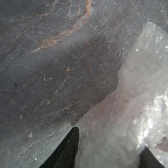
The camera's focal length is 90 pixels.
Query: which of the spot at [161, 17] and the spot at [1, 43] does the camera see from farther away
Result: The spot at [161, 17].
Query: Taking depth into account, what's the distance between the spot at [22, 63] and the spot at [36, 110]?
Result: 5.5 cm.
Query: Estimate the camera's range to the spot at [8, 42].
Result: 12.4 cm.
